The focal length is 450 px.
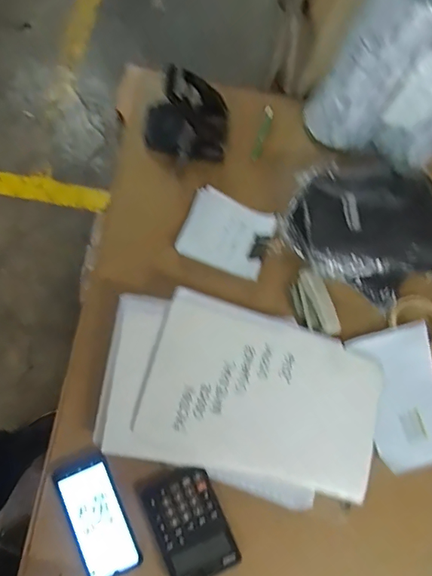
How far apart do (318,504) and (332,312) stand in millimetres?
326

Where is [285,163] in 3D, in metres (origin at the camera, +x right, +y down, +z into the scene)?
(0.122, -0.221, 0.852)

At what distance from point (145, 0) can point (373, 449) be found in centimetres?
192.2

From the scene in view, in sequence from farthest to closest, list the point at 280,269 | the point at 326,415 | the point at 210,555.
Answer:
the point at 280,269
the point at 326,415
the point at 210,555

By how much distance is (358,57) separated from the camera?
0.743 m

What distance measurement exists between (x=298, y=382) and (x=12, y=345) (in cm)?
91.7

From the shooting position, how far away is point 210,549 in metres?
0.601

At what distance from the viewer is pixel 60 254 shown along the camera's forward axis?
134.7 centimetres

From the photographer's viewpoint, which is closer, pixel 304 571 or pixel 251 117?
pixel 304 571

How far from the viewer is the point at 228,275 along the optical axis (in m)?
0.755

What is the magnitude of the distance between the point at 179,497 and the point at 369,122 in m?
0.668

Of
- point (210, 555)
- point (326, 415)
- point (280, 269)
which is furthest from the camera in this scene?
point (280, 269)

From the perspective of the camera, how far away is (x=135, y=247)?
0.771 metres

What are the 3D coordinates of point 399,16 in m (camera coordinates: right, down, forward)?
(0.244, -0.362, 0.671)

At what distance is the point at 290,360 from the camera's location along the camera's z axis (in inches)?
27.38

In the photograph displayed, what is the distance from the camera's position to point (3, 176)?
145.5cm

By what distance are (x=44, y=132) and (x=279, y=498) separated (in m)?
1.427

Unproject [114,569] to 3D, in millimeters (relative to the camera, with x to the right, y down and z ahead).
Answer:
(-140, 391, 580)

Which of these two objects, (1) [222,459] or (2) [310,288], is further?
(2) [310,288]

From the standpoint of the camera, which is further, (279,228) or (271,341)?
(279,228)

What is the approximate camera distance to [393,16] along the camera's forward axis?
0.676 m

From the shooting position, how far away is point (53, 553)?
586 mm

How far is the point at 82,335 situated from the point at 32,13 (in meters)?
1.499
